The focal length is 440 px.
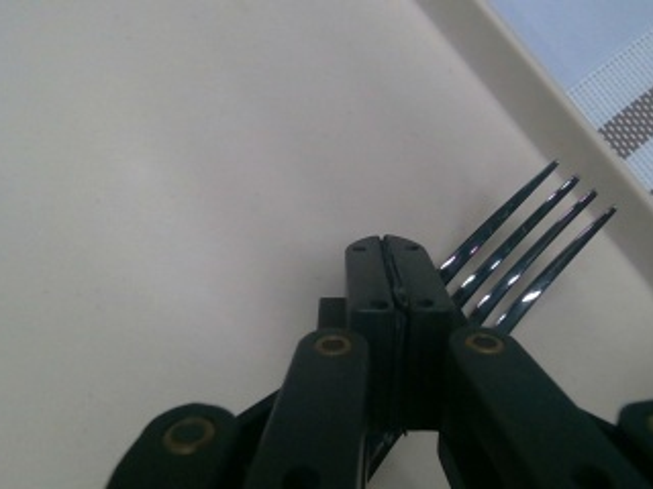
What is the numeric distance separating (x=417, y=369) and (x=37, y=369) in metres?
0.09

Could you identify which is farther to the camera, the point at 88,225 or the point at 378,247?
the point at 88,225

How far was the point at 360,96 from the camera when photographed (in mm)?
124

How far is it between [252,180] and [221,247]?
0.064 feet

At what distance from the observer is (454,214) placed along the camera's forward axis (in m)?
0.12

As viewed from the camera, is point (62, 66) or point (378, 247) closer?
point (378, 247)

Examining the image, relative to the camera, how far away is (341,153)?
0.12 meters

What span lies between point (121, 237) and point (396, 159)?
0.247 ft

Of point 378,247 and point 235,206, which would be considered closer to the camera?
point 378,247

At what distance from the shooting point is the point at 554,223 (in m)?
0.12

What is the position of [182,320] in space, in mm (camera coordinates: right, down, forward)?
(-36, 19, 112)

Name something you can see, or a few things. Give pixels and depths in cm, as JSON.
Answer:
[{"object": "fork", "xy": [531, 253], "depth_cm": 11.6}]

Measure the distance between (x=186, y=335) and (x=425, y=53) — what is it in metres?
0.10

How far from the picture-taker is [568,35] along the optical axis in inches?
5.18

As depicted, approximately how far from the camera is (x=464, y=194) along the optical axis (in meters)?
0.12

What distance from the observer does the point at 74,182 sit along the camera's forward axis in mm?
117

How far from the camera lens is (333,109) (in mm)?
123

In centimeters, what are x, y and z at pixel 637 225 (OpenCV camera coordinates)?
(8.1, -0.5, 11.2)
